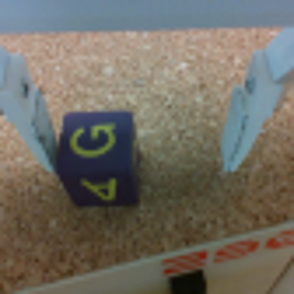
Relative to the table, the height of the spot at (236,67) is 0 mm.
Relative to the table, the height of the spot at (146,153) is 0 mm.
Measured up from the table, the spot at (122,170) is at 34 mm.
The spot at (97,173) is 33 mm above the table.
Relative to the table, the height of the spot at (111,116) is 36 mm.
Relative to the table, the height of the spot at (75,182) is 27 mm.
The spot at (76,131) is 36 mm above the table.
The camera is 172 mm above the table.
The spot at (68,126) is 36 mm above the table.
